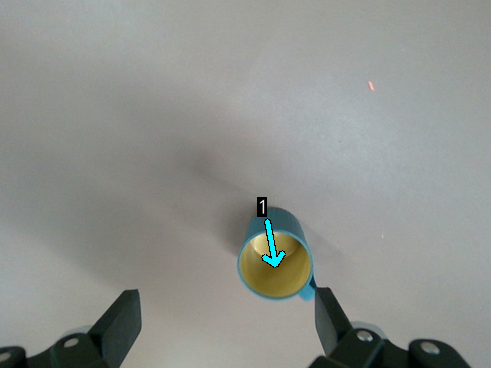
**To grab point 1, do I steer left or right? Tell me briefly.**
Hmm, right.

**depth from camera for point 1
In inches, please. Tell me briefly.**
Looks like 15.1 inches.

